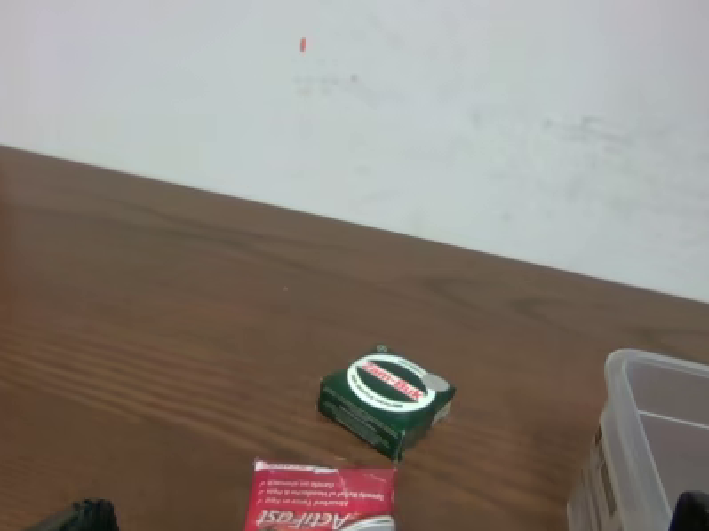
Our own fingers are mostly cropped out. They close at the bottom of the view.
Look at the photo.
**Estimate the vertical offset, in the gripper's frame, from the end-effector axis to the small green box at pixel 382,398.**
down by 12 cm

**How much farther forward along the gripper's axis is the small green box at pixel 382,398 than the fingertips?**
22 cm

